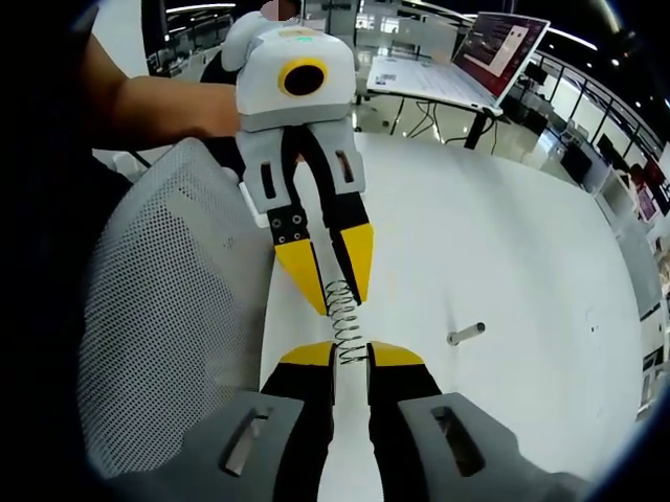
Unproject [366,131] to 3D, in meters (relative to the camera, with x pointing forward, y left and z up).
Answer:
(1.825, -0.213, 1.047)

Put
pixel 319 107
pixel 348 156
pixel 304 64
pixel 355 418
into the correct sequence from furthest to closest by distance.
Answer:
pixel 355 418 → pixel 348 156 → pixel 319 107 → pixel 304 64

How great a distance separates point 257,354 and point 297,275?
0.549ft

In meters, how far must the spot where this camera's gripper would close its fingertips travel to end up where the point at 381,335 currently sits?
0.107

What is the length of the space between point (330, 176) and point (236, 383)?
235 mm

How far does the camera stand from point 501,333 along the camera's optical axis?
217 millimetres

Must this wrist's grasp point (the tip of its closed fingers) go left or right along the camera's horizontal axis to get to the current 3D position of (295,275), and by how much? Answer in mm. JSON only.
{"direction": "left", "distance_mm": 32}

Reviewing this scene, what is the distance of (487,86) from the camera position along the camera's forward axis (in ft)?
0.930

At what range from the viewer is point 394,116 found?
2060 mm

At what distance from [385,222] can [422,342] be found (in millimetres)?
168

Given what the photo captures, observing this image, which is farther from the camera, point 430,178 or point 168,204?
point 430,178

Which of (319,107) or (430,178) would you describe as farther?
(430,178)

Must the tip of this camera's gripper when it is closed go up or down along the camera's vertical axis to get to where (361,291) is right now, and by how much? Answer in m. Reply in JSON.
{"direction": "up", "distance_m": 0.034}

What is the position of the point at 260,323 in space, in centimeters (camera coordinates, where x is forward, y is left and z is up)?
(24.1, 10.0, -9.4)

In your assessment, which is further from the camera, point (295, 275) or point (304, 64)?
point (295, 275)

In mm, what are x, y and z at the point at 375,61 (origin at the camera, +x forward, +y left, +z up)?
(439, -85, 499)

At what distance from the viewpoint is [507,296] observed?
246 mm

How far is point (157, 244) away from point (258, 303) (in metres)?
0.140

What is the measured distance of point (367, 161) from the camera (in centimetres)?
38.6

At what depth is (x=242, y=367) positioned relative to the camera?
20.5 cm

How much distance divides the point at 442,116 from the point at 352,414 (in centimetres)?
302.7

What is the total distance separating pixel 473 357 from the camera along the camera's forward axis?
0.203 meters

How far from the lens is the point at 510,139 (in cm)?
239.7

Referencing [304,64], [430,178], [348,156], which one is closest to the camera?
[304,64]

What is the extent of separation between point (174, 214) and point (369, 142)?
388mm

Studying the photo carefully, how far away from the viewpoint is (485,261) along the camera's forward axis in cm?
27.7

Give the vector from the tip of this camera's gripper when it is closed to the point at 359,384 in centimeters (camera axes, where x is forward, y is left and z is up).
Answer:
(6.5, -1.2, -7.7)
